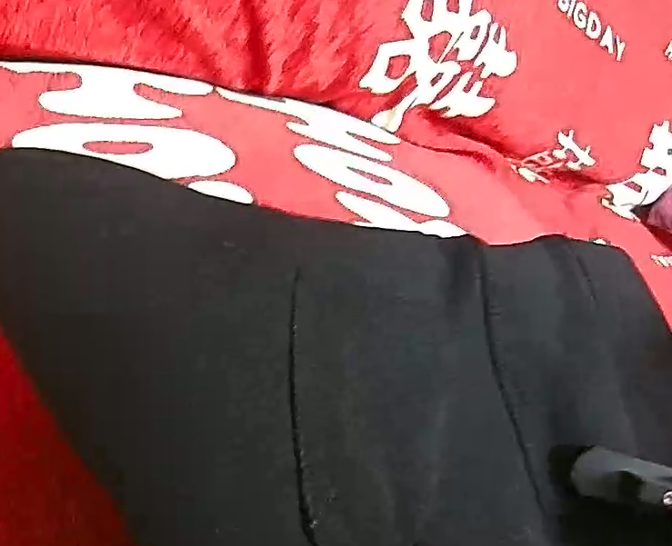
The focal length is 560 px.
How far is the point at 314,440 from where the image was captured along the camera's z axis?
0.394 ft

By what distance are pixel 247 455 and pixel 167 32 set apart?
0.345m

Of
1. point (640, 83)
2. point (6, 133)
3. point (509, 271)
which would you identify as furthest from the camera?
point (640, 83)

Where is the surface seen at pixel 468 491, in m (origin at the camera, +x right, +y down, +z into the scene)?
(0.039, 0.061, 0.150)

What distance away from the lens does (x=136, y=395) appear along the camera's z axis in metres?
0.100

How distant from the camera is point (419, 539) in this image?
0.126 m

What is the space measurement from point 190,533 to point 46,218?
0.073 m

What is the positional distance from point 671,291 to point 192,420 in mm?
923

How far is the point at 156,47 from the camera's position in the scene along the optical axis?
1.210 feet

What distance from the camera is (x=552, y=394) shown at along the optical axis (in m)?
0.198

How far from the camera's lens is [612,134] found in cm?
81.4

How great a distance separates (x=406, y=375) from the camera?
6.11 inches

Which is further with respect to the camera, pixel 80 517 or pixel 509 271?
pixel 509 271

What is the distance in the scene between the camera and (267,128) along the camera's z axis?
1.392 ft

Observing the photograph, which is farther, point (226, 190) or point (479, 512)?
point (226, 190)

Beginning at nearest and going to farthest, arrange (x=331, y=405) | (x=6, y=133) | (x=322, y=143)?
(x=331, y=405)
(x=6, y=133)
(x=322, y=143)

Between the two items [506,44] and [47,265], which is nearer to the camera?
[47,265]

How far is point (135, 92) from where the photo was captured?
0.371m

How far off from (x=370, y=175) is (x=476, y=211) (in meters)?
0.128

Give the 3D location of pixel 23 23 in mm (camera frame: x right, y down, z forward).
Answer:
(-191, -174, 297)

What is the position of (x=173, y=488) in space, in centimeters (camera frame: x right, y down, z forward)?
(-3.1, 4.0, 9.8)

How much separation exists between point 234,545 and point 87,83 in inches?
13.56

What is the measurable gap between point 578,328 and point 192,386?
17.5 cm
